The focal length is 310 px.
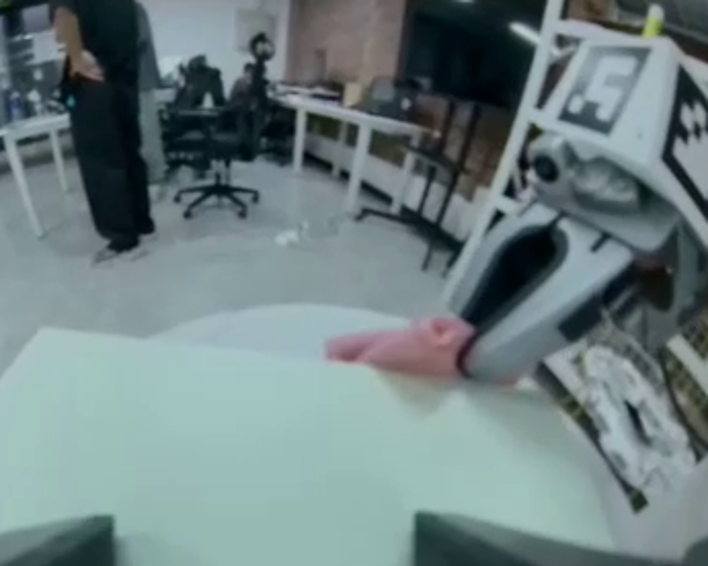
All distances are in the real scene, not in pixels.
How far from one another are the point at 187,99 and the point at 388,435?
11.852 ft

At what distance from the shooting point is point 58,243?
142.3cm

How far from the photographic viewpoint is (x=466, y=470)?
4.75 inches

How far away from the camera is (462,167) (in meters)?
2.007

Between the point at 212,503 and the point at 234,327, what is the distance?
19.2 centimetres

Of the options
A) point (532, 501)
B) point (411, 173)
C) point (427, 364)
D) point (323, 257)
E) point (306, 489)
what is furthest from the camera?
point (411, 173)

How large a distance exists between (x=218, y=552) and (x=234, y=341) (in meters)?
0.190

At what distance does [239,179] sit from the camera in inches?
110.93

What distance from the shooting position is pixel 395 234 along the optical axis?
7.892 feet

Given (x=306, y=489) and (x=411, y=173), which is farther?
(x=411, y=173)

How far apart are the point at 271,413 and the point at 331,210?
2.508 meters

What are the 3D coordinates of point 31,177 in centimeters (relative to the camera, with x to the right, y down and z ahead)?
(-354.6, -155.4, 246.1)

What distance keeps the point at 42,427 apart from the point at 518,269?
0.255 meters

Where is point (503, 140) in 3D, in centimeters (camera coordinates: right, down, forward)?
(100.1, -96.0, 207.1)

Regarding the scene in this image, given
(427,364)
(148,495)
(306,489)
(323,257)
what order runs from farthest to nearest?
(323,257), (427,364), (306,489), (148,495)

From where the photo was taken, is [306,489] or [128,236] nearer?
[306,489]

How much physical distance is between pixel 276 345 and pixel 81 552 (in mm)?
216

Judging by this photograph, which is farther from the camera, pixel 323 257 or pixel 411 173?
pixel 411 173

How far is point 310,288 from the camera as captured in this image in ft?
5.025

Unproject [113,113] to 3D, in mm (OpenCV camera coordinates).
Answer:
(-954, -809, 1067)

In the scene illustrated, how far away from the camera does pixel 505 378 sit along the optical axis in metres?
0.169

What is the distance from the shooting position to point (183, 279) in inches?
53.11

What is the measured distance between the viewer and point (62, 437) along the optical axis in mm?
67
